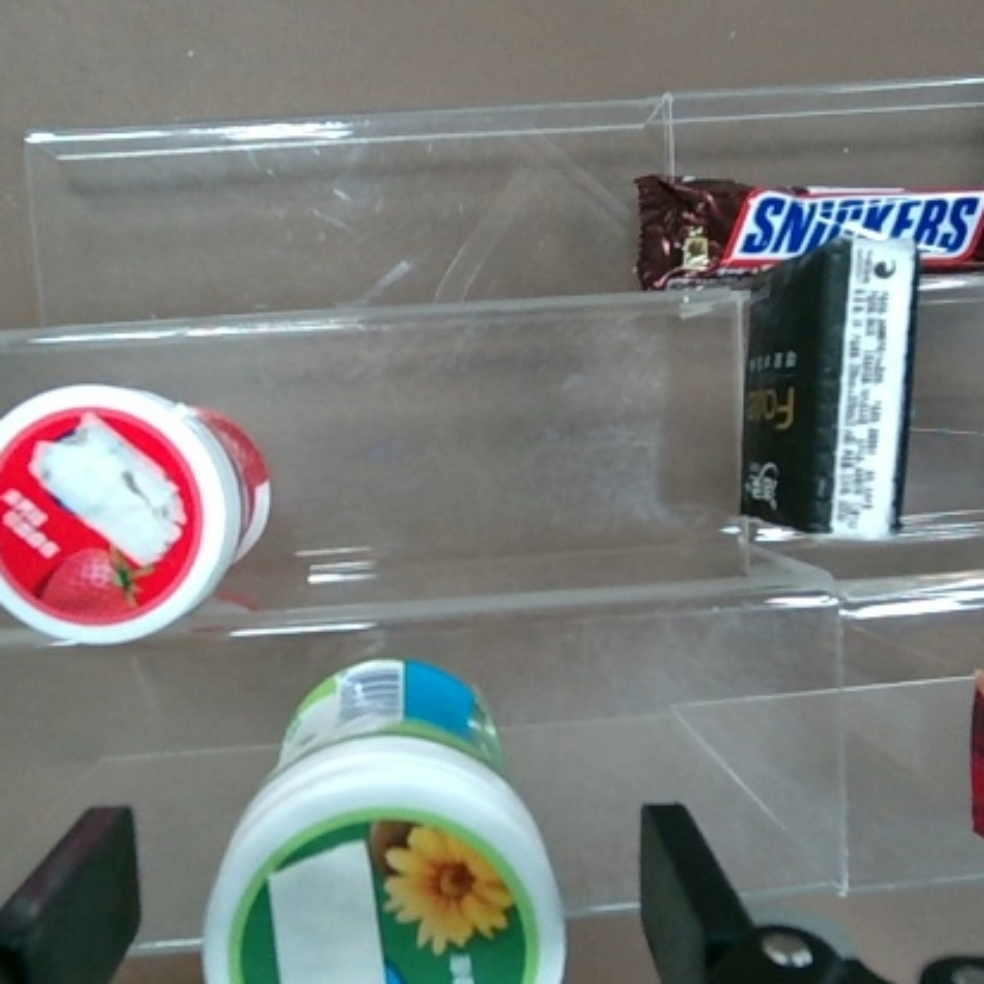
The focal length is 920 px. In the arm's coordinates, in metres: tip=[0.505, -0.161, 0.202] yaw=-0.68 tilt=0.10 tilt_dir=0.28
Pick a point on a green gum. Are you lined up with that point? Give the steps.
Green gum: at (389, 899)
Spot straight below the gripper: (391, 821)
Offset right in the picture ~ 0.000 m
Offset up in the picture ~ -0.004 m
Picture right, in the arm's axes = (cos(yaw), sin(yaw)) = (cos(-0.68), sin(-0.68)) = (0.778, -0.629)
Picture up, in the arm's axes = (-sin(yaw), cos(yaw)) = (0.629, 0.778)
Move = offset right * picture right + offset up * picture up = 0.000 * (0.778, -0.629) + (-0.004) * (0.629, 0.778) = (-0.003, -0.003) m
Target = tip + move = (0.505, -0.161) + (-0.003, -0.003) = (0.502, -0.164) m
Length of the move = sqrt((-0.003)**2 + (-0.003)**2) = 0.004 m
Lined up (within 0.02 m)? 0.004 < 0.02, so yes
